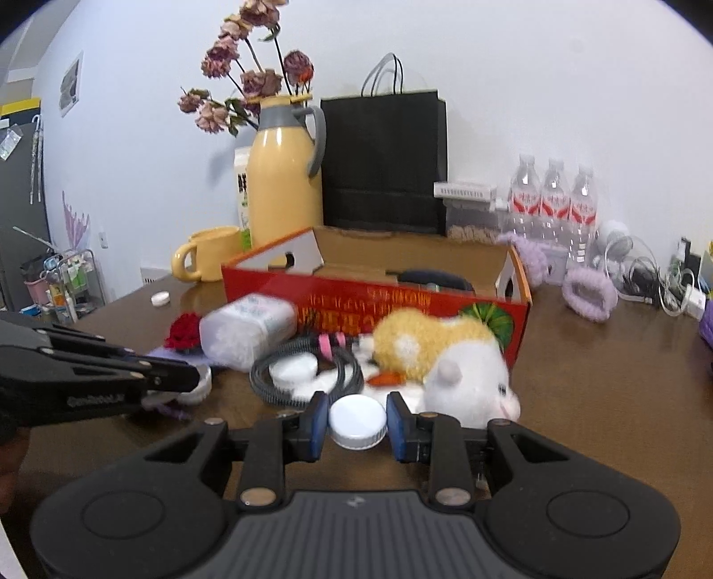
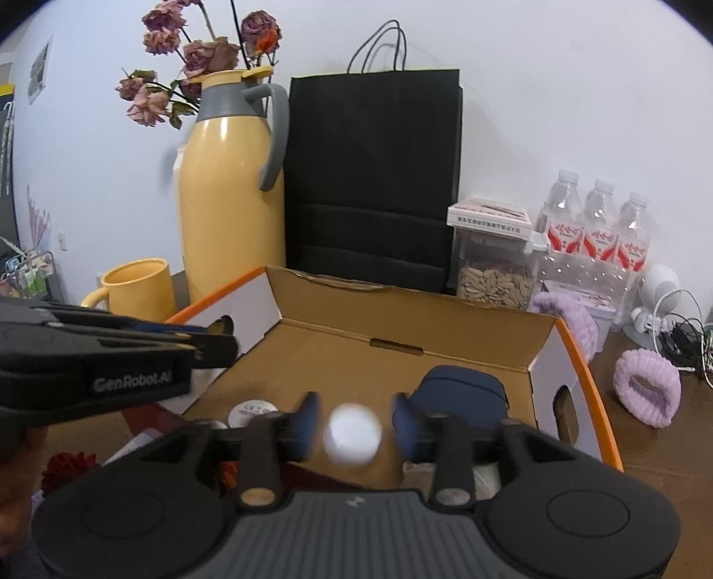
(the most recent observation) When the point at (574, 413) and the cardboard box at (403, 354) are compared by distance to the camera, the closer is the point at (574, 413).
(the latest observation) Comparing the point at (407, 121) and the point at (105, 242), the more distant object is the point at (105, 242).
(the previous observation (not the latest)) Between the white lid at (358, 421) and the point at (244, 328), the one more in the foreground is the white lid at (358, 421).
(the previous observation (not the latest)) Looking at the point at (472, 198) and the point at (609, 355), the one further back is the point at (472, 198).
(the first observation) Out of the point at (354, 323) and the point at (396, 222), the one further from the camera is the point at (396, 222).
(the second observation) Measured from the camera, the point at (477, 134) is 16.8 in away.
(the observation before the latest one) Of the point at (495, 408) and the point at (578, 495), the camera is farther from the point at (495, 408).
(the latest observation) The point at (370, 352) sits 13.8 in from the camera.
